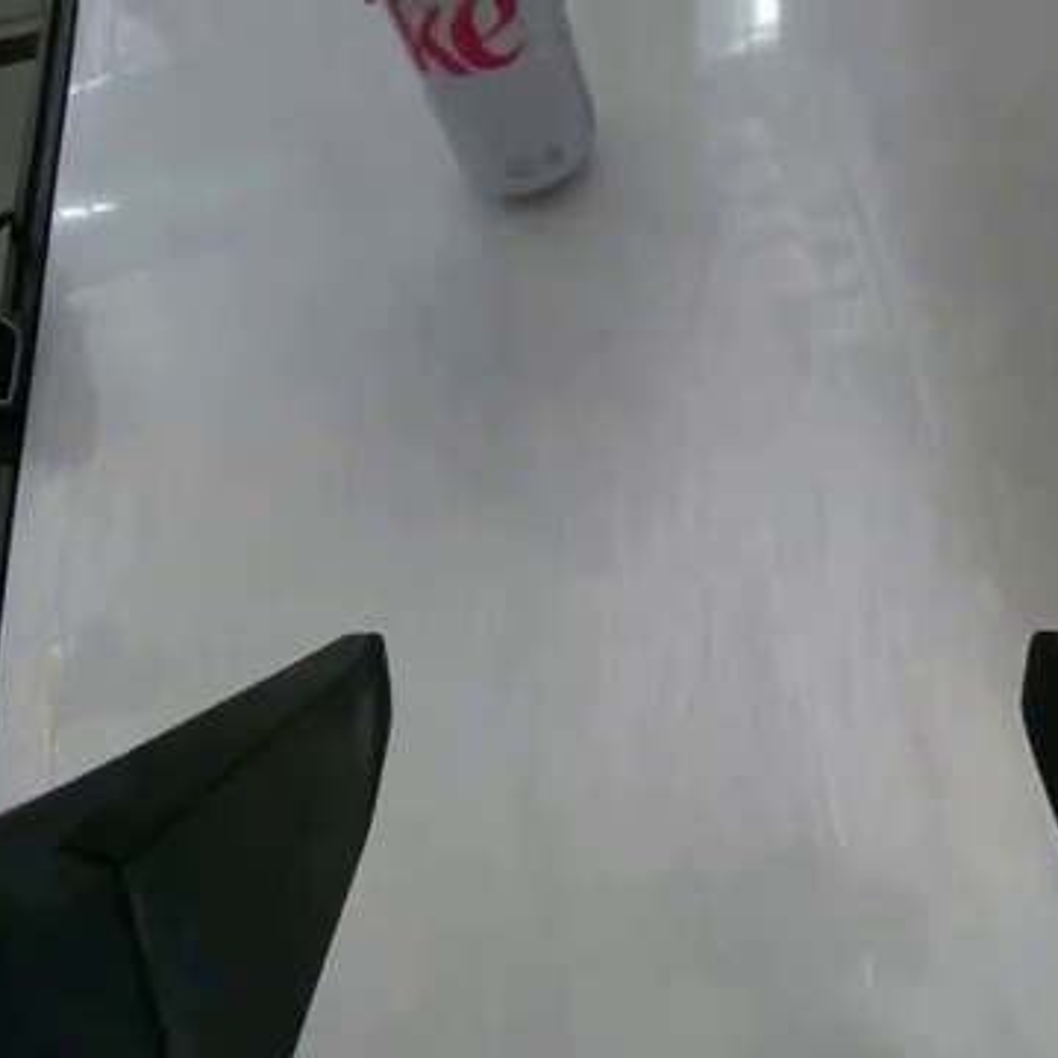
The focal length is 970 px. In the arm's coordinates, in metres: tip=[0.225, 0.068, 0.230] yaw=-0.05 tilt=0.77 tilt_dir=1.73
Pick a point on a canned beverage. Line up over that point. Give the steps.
Canned beverage: at (489, 45)
Spot straight below the gripper: (787, 849)
Error right in the image ≈ -0.088 m
Error up in the image ≈ 0.273 m
Image right, in the arm's axes = (cos(yaw), sin(yaw)) = (cos(-0.05), sin(-0.05)) = (0.999, -0.050)
Image up, in the arm's axes = (-sin(yaw), cos(yaw)) = (0.050, 0.999)
Move = error right × image right + error up × image up = -0.088 × (0.999, -0.050) + 0.273 × (0.050, 0.999) = (-0.074, 0.277) m
Goal = tip + move = (0.225, 0.068) + (-0.074, 0.277) = (0.151, 0.345) m
Length of the move = √((-0.074)² + 0.277²) = 0.287 m
Lined up already (within 0.02 m)? 0.287 ≥ 0.02, so no
